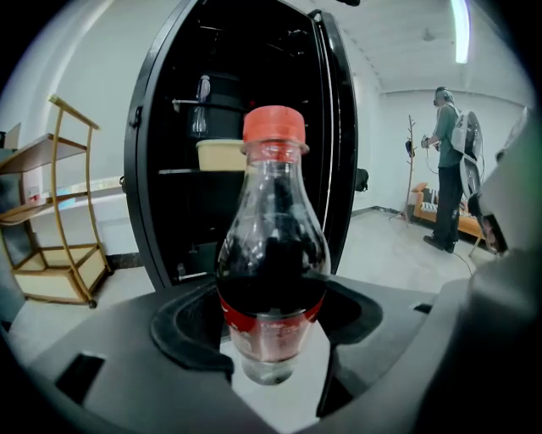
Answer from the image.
(1) Give me the depth of the beige container at (x=222, y=155). Roughly is fine.
Solution: Somewhere near 19 cm.
(2) Tell me how far into the scene the bottle at (x=271, y=254) sits, measured from the camera. Roughly is fine.
Solution: 7 cm.
(3) Could you figure out which of point (x=254, y=159) and point (x=370, y=208) is farther away?
Solution: I'd go with point (x=370, y=208).
(4) Tell me the distance from the viewpoint to point (x=353, y=141). Roughly is fine.
Solution: The camera is 22 cm from point (x=353, y=141).
(5) Which of these two is further from the camera: point (x=222, y=149), point (x=223, y=184)?
Solution: That's point (x=223, y=184).
(6) camera to point (x=234, y=151) distance pls
Roughly is fine.
Solution: Approximately 19 cm.
(7) How far is point (x=359, y=186) from where the picture was taken? Roughly is fine.
Solution: About 152 cm from the camera.
